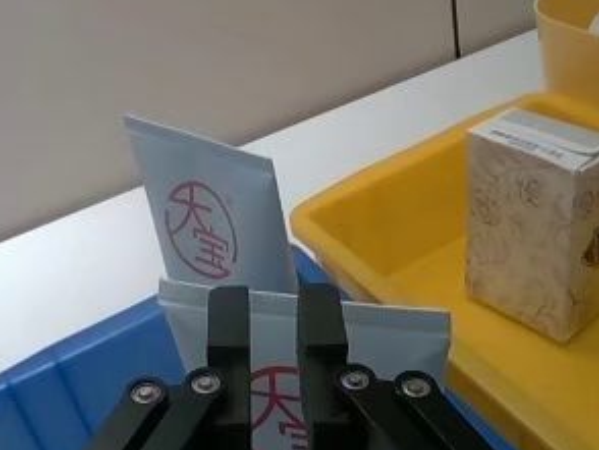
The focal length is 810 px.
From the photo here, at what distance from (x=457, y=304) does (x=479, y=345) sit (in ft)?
0.110

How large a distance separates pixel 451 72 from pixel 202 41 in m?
0.228

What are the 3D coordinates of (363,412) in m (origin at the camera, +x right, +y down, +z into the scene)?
(0.011, 0.033, 0.142)

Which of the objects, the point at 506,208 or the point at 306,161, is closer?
the point at 506,208

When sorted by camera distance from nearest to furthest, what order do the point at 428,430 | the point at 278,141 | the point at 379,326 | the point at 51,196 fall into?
the point at 428,430
the point at 379,326
the point at 51,196
the point at 278,141

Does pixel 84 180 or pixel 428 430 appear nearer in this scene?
pixel 428 430

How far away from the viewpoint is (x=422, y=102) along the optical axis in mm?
648

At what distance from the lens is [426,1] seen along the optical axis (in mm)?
676

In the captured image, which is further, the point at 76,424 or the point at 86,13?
the point at 86,13

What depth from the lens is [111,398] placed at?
377 millimetres

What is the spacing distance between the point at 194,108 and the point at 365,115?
0.453 feet

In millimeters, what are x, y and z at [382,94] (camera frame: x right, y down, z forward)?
(67, -107, 662)

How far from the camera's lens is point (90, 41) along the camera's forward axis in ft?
1.721

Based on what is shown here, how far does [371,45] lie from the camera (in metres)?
0.664

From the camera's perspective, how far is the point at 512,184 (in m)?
0.370

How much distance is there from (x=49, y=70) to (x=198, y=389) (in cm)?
42.3

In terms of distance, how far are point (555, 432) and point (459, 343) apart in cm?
5.7

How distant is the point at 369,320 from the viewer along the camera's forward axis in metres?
0.172

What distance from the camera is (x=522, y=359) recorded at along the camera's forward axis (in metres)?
0.396

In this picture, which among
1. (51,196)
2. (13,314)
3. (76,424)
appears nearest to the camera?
(76,424)

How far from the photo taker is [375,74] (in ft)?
2.233

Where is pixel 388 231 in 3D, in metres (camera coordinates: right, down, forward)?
(0.048, 0.003, 0.446)

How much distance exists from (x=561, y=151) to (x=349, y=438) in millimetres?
241
